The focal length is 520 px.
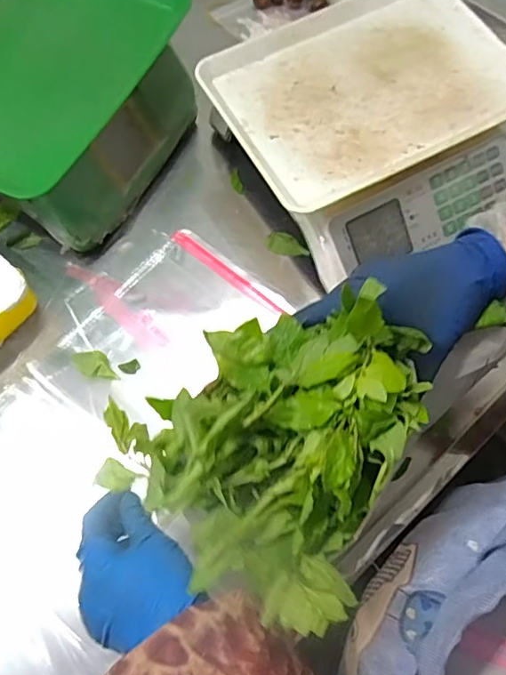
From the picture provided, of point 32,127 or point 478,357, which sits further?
point 32,127

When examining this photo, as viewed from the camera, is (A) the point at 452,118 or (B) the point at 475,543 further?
(A) the point at 452,118

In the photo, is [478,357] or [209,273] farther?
[209,273]

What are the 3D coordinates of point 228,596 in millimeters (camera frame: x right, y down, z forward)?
(-14, 146, 280)

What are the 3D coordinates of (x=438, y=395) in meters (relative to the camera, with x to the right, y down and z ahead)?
(0.132, 0.043, 0.386)

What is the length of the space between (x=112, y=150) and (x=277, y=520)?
43.0 centimetres

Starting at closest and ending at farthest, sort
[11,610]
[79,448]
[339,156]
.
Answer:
[11,610], [79,448], [339,156]

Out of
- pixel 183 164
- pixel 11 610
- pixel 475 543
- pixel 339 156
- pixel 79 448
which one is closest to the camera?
pixel 475 543

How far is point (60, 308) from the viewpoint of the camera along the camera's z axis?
1.776 ft

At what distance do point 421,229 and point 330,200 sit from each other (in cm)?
10.9

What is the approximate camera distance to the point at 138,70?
564mm

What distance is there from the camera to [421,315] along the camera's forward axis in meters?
0.356

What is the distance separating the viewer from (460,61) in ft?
1.887

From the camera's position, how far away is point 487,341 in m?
0.383

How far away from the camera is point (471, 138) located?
21.17 inches

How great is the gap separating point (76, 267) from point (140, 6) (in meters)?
0.269

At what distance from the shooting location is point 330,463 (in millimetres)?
270

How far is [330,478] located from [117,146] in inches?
17.42

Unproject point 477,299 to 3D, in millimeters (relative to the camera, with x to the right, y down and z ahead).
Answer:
(142, -22, 355)

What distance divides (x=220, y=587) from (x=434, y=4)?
614 mm

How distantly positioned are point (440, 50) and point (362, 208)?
0.646 feet

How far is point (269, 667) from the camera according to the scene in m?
0.262

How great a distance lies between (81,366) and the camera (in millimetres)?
505
